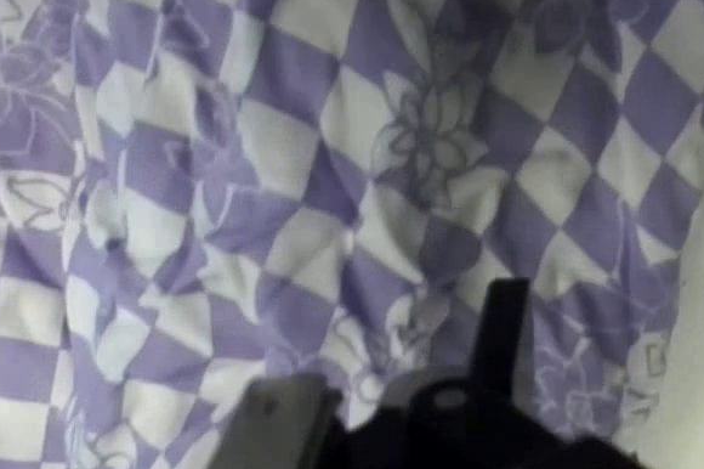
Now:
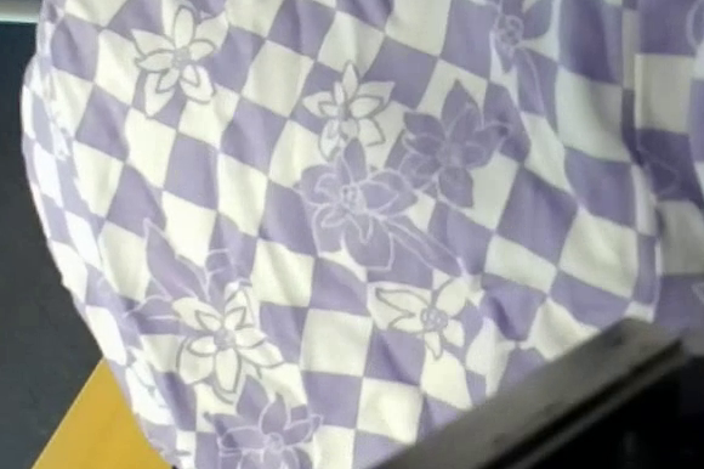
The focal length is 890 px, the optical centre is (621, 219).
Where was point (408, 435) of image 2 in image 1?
[51, 339]
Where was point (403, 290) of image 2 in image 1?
[39, 180]
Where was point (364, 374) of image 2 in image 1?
[1, 272]
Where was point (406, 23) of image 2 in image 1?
out of view
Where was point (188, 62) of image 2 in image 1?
out of view
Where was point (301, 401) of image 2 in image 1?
out of view
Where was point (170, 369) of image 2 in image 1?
out of view
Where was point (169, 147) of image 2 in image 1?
out of view
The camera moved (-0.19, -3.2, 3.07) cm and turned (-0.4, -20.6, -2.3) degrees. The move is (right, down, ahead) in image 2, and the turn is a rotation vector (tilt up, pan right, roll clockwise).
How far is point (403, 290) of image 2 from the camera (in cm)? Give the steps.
In image 1: (39, 180)
Lens distortion: small
Corrected for the turn = (39, 180) rotated by (0.4, 20.6, 2.3) degrees = (424, 166)
Shift in y = 166 − 290 = -124 px
Pixels from centre = 166 − 219 = -53 px
Depth = (focal length × move down − pixels from centre × move ahead) / shift = (890 × (-3.2) − (-53) × 3.07) / (-124) = (-2848 − (-162.71)) / (-124) = -2685.29 / (-124) = 21.7 cm
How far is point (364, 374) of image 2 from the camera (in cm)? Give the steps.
In image 1: (1, 272)
Lens distortion: small
Corrected for the turn = (1, 272) rotated by (0.4, 20.6, 2.3) degrees = (394, 243)
Shift in y = 243 − 374 = -131 px
Pixels from centre = 243 − 219 = 24 px
Depth = (focal length × move down − pixels from centre × move ahead) / shift = (890 × (-3.2) − 24 × 3.07) / (-131) = (-2848 − 73.68) / (-131) = -2921.68 / (-131) = 22.3 cm
